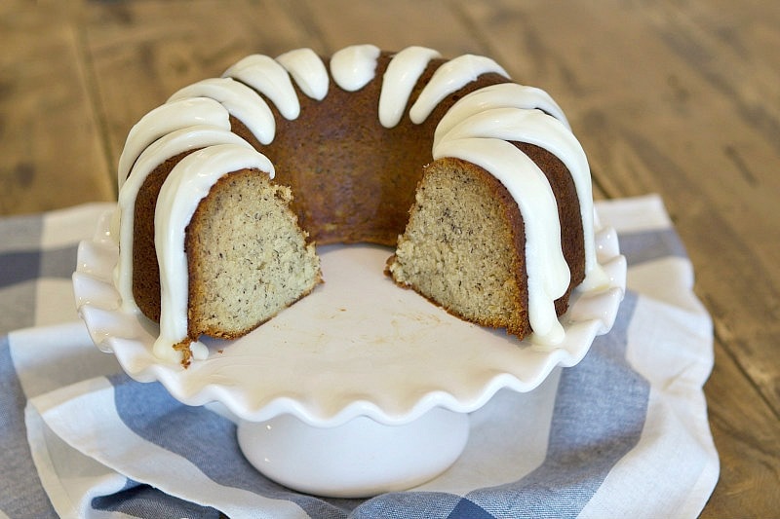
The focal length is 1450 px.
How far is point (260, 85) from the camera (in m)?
0.81
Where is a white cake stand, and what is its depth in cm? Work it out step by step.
Location: (346, 370)
Endpoints: (93, 339), (576, 362)
Span in pixels = sqrt((576 - 93)^2 + (362 - 339)^2) = 484 px
Actual span ≈ 25.1 cm
Distance from the camera = focal length * actual span / span in pixels = 1450 * 25.1 / 484 = 75.2 cm
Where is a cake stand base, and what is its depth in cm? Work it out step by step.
Location: (355, 452)
Endpoints: (246, 456), (464, 446)
Span in pixels = sqrt((464 - 246)^2 + (456 - 446)^2) = 218 px
Actual span ≈ 11.7 cm
Distance from the camera = focal length * actual span / span in pixels = 1450 * 11.7 / 218 = 77.8 cm
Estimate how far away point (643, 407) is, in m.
0.82
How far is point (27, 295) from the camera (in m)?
0.94
